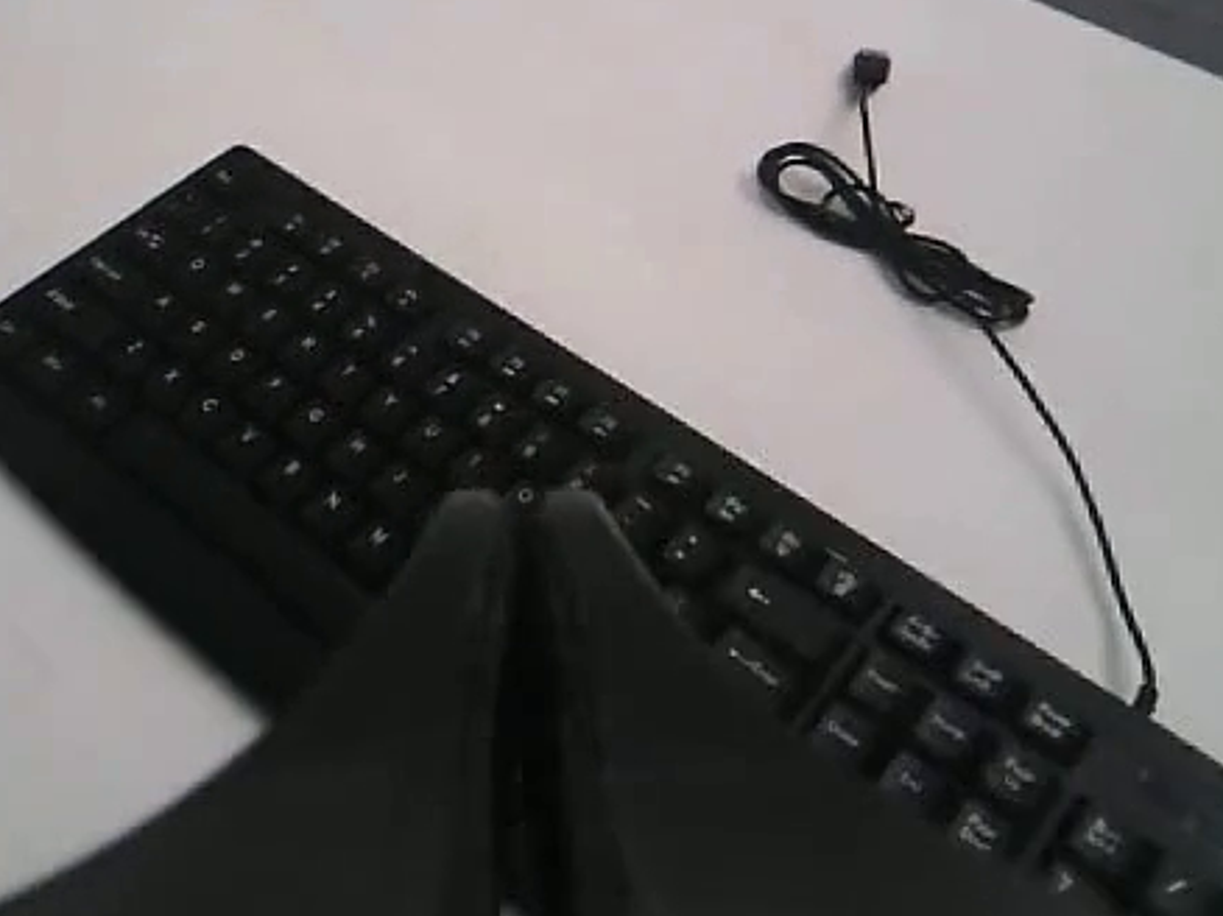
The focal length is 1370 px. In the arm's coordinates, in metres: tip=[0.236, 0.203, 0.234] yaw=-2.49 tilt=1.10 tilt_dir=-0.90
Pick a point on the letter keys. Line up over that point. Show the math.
Letter keys: pixel (308, 367)
Where the gripper would land: below the image
Error right in the image ≈ -0.064 m
Error up in the image ≈ 0.223 m
Image right, in the arm's axes = (cos(yaw), sin(yaw)) = (cos(-2.49), sin(-2.49)) = (-0.795, -0.606)
Image up, in the arm's axes = (-sin(yaw), cos(yaw)) = (0.606, -0.795)
Move = error right × image right + error up × image up = -0.064 × (-0.795, -0.606) + 0.223 × (0.606, -0.795) = (0.186, -0.139) m
Goal = tip + move = (0.236, 0.203) + (0.186, -0.139) = (0.422, 0.064) m
Distance to move = √(0.186² + (-0.139)²) = 0.232 m
Lined up before the move (within 0.02 m)? 0.232 ≥ 0.02, so no
